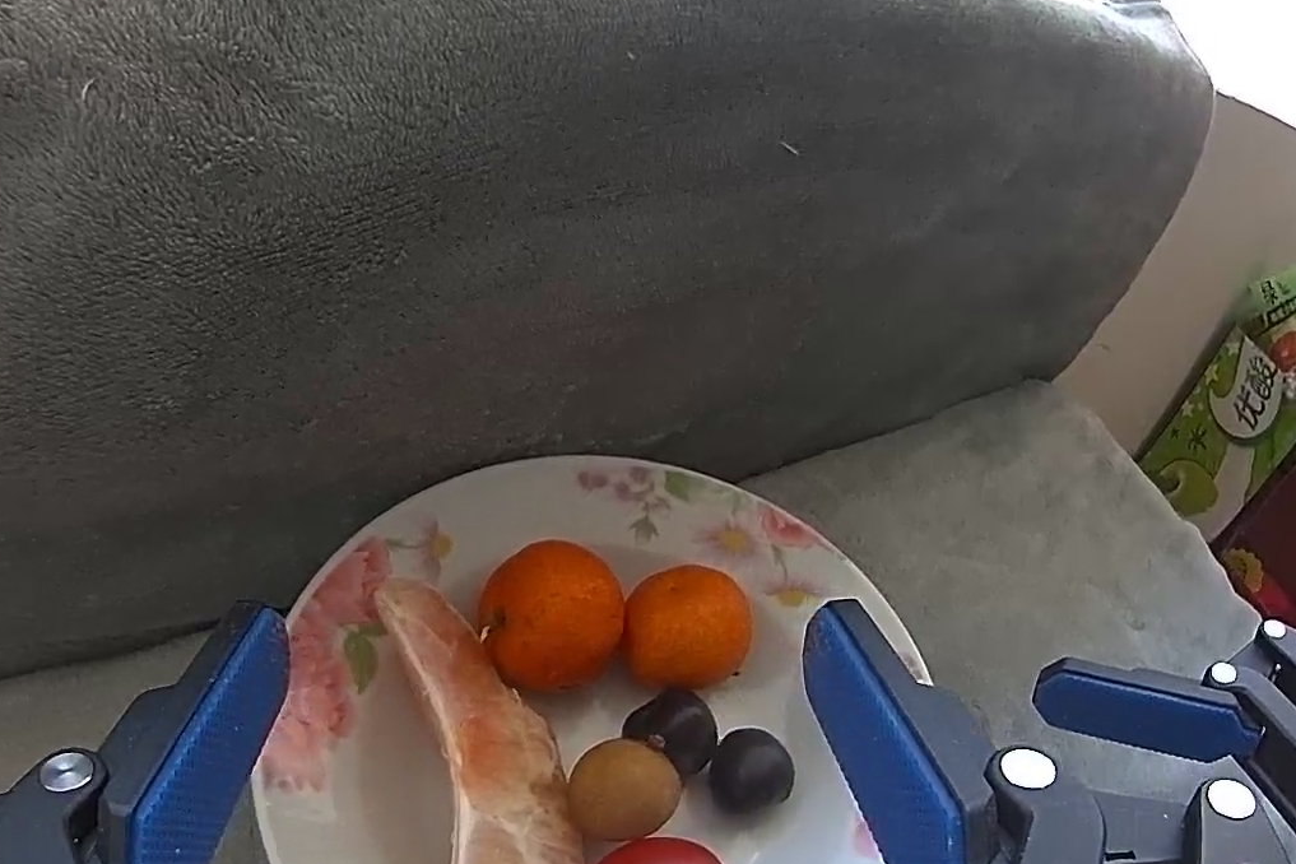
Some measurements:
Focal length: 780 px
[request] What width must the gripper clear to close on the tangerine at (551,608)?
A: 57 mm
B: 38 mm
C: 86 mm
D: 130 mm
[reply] B
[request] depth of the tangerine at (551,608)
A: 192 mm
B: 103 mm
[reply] A
